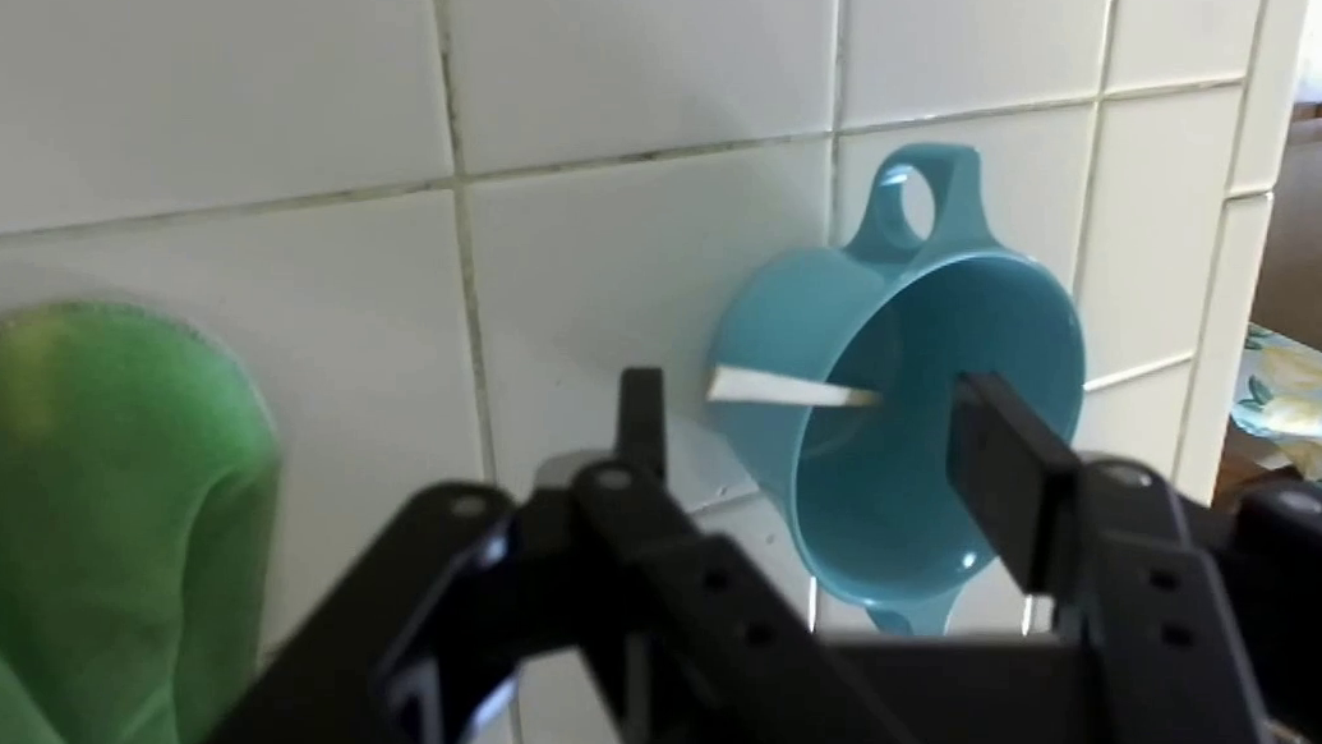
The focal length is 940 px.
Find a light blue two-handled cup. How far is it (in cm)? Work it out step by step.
Pixel: (777, 318)
Endpoints: (764, 493), (1069, 293)
Span in pixels = √((1069 - 764)² + (493 - 293)²) = 365 px
True span ≈ 9.3 cm
Depth = focal length · true span / span in pixels = 940 · 9.3 / 365 = 24.0 cm
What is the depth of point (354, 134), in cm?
20.9
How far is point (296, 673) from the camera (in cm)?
8.8
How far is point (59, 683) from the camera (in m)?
0.197
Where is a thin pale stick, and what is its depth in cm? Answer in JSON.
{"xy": [781, 387], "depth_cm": 22.4}
